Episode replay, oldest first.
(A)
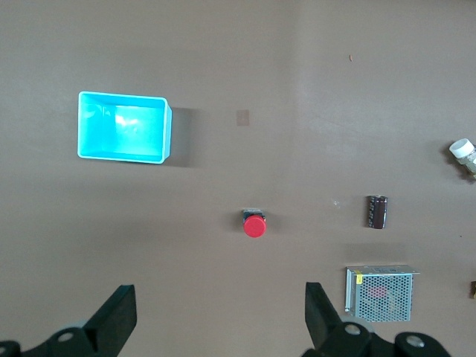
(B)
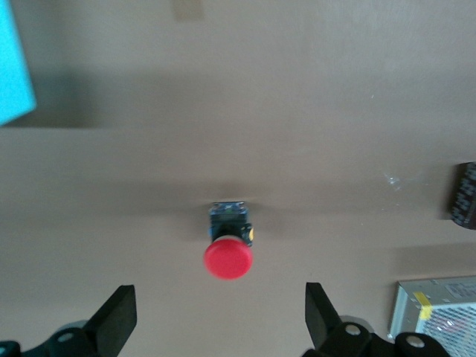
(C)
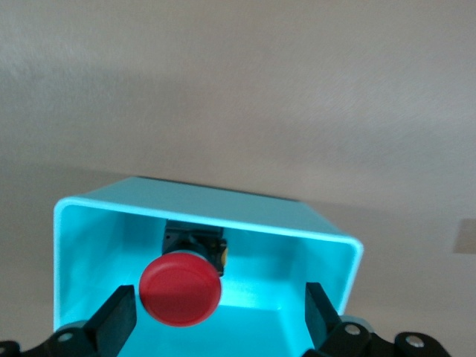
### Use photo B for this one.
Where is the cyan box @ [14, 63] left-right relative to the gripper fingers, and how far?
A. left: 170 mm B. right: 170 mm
A

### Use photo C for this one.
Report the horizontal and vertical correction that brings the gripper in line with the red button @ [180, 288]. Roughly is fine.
Left: 16 mm and up: 18 mm.

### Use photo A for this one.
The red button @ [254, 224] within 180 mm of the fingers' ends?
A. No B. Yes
A

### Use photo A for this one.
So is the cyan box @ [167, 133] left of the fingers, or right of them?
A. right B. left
B

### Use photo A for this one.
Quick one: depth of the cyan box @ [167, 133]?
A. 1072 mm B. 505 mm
B

